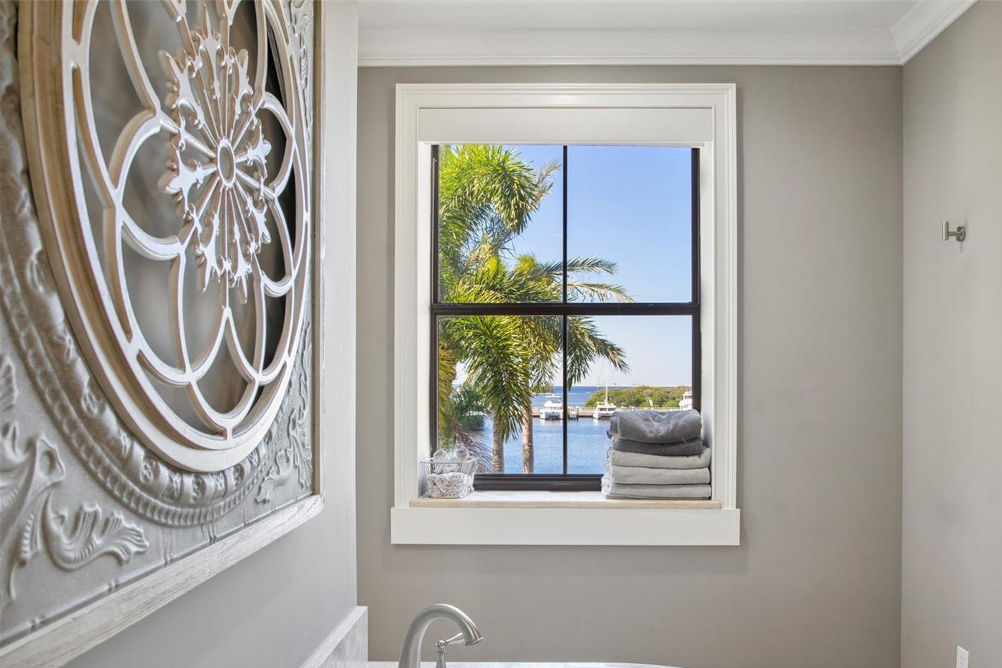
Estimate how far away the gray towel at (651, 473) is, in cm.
255.5
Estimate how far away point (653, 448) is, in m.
2.584
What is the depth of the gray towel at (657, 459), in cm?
257.0
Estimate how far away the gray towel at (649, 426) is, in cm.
255.9
